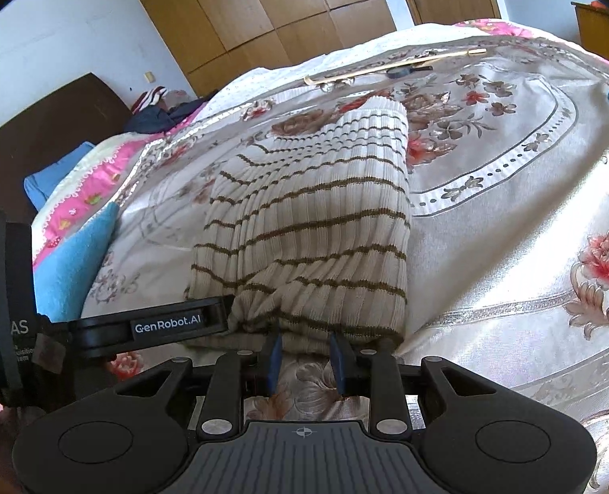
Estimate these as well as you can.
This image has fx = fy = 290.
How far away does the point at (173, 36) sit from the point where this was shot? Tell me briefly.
I'd estimate 1836 millimetres.
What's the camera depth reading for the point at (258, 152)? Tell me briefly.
Looks like 320 millimetres.
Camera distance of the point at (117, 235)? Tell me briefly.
478 millimetres.
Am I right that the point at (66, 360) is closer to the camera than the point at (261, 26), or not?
yes
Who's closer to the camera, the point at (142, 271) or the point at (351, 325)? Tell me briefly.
The point at (351, 325) is in front.
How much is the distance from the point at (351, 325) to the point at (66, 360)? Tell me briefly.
Roughly 150 millimetres in a straight line.
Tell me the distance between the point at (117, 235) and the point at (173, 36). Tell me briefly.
Close to 2327 millimetres.
